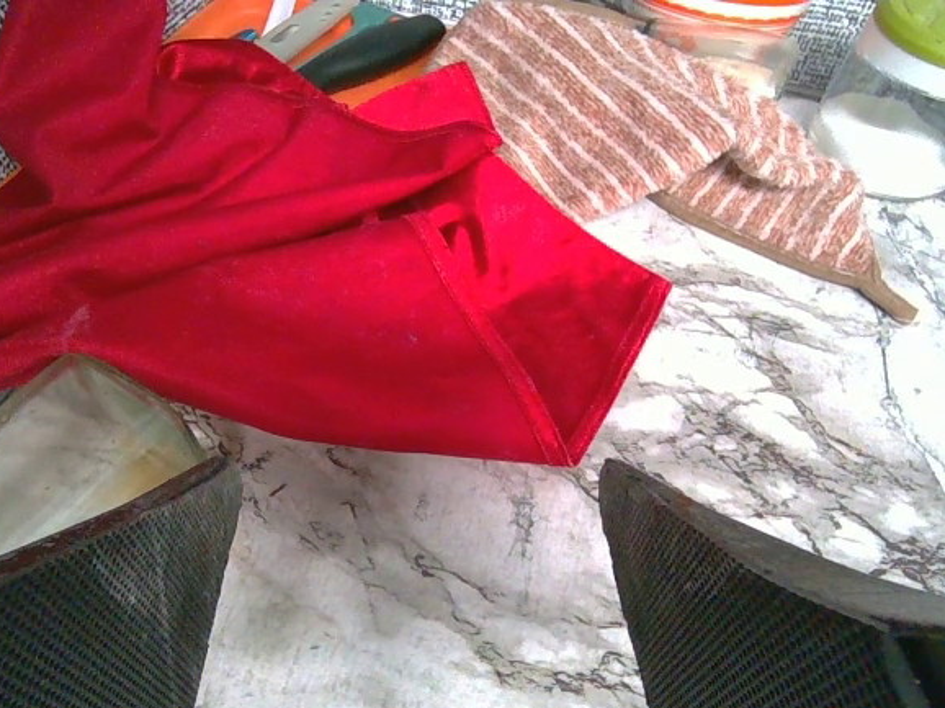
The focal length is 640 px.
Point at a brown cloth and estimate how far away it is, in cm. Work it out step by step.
Position in the image: (610, 118)
Edge pixels: (438, 47), (874, 249)
Apparent size = sqrt((874 - 438)^2 + (249 - 47)^2) = 481 px
Actual size ≈ 24.5 cm
Depth = focal length * actual size / apparent size = 640 * 24.5 / 481 = 32.6 cm
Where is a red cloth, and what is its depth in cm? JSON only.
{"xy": [316, 270], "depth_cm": 22.9}
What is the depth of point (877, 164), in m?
0.340
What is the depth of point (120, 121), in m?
0.305
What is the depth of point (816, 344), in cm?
28.9
